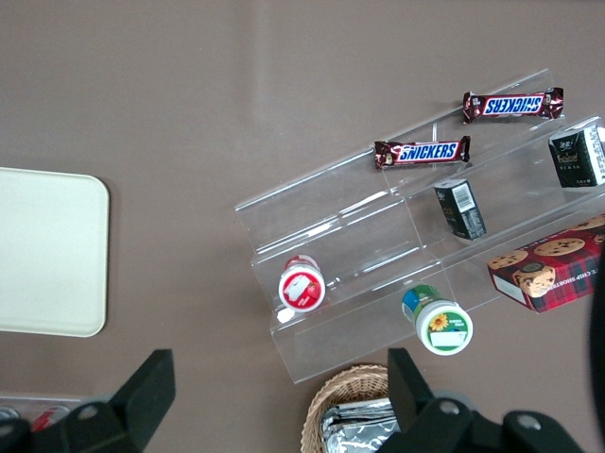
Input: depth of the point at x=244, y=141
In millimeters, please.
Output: 555 millimeters
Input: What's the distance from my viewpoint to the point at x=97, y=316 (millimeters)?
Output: 581 millimeters
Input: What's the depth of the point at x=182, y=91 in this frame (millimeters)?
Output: 545 millimeters
